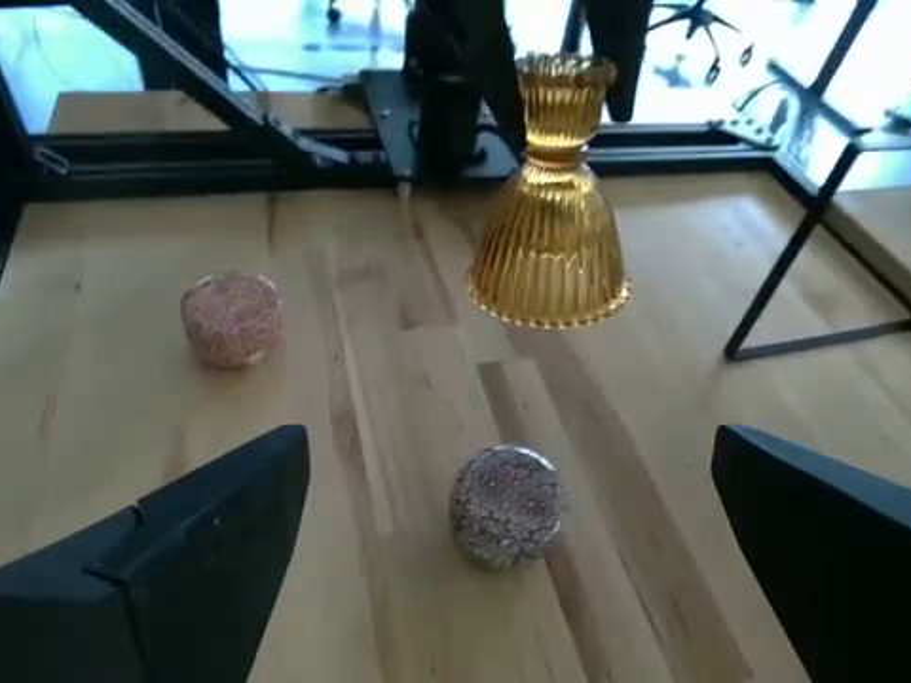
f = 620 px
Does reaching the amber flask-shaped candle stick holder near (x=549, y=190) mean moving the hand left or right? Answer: right
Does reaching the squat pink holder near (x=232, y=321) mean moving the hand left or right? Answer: left
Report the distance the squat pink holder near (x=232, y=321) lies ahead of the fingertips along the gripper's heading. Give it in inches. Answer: 10.6 inches
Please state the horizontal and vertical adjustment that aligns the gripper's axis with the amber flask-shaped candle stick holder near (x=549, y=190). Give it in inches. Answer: 0.8 inches to the right / 1.1 inches up
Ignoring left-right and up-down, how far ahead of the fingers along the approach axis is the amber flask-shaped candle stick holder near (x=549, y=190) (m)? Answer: 0.143 meters
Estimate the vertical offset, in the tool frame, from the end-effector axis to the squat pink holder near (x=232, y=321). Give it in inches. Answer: 2.7 inches down
